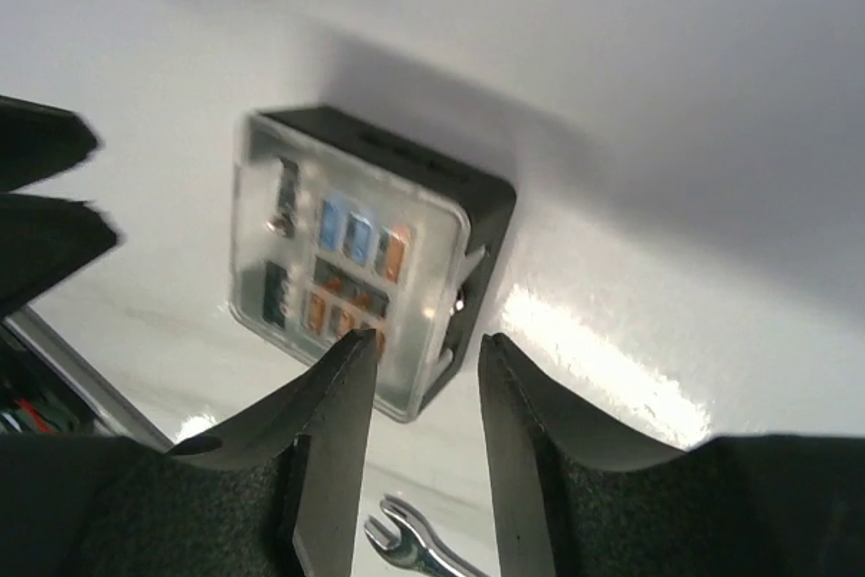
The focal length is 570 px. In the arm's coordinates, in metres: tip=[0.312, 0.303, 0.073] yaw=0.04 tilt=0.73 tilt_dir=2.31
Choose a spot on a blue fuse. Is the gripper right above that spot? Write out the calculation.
Blue fuse: pixel (357, 236)
Going straight down, the gripper lands at: (485, 293)
Error right in the image ≈ -0.034 m
Error up in the image ≈ 0.019 m
Image right, in the arm's axes = (cos(yaw), sin(yaw)) = (cos(0.04), sin(0.04)) = (0.999, 0.040)
Image up, in the arm's axes = (-sin(yaw), cos(yaw)) = (-0.040, 0.999)
Move = error right × image right + error up × image up = -0.034 × (0.999, 0.040) + 0.019 × (-0.040, 0.999) = (-0.035, 0.018) m
Target = tip + move = (0.312, 0.303) + (-0.035, 0.018) = (0.277, 0.321) m
Distance to move = √((-0.035)² + 0.018²) = 0.039 m
Lined up (within 0.02 m)? 0.039 ≥ 0.02, so no
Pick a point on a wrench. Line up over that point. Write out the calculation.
Wrench: pixel (412, 550)
Going straight down, the gripper lands at: (485, 293)
Error right in the image ≈ -0.042 m
Error up in the image ≈ -0.143 m
Image right, in the arm's axes = (cos(yaw), sin(yaw)) = (cos(0.04), sin(0.04)) = (0.999, 0.040)
Image up, in the arm's axes = (-sin(yaw), cos(yaw)) = (-0.040, 0.999)
Move = error right × image right + error up × image up = -0.042 × (0.999, 0.040) + (-0.143) × (-0.040, 0.999) = (-0.036, -0.145) m
Target = tip + move = (0.312, 0.303) + (-0.036, -0.145) = (0.276, 0.158) m
Distance to move = √((-0.036)² + (-0.145)²) = 0.149 m
Lined up to begin with (within 0.02 m)? 0.149 ≥ 0.02, so no
